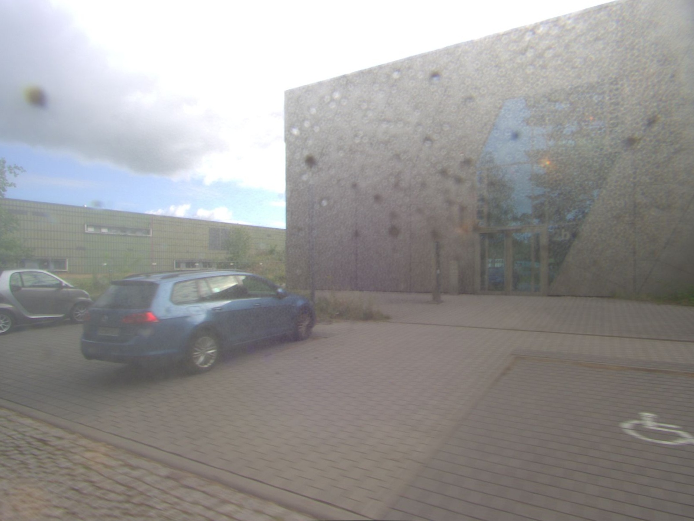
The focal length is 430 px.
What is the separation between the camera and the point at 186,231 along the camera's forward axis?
80.7 metres

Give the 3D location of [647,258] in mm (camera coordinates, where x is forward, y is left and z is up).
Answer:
(14045, -10131, 52)

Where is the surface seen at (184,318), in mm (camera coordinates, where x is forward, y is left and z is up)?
(6178, 2333, -799)

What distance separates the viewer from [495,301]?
14.2 m

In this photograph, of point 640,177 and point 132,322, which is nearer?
point 132,322

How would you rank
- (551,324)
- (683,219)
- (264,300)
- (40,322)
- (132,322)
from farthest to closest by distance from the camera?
(683,219) > (40,322) > (551,324) > (264,300) > (132,322)

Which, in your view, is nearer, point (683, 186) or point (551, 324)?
point (551, 324)

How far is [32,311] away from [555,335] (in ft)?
41.2

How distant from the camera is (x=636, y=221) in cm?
1418

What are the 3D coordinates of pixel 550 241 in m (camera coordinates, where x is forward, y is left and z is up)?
(15.59, -7.55, 0.67)

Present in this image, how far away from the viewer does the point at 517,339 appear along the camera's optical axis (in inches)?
319

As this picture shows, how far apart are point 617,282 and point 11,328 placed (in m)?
18.1

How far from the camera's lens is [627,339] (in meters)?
7.87

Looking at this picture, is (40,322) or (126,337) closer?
(126,337)

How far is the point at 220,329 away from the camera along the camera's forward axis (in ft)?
22.2

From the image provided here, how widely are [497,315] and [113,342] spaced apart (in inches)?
354

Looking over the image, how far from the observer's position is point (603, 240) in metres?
14.7

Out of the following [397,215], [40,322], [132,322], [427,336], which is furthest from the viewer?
[397,215]

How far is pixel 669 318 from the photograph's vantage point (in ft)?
32.7

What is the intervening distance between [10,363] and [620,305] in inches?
578

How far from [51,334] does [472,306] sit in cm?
1134

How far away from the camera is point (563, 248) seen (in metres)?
15.4

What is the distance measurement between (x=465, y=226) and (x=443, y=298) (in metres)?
3.31
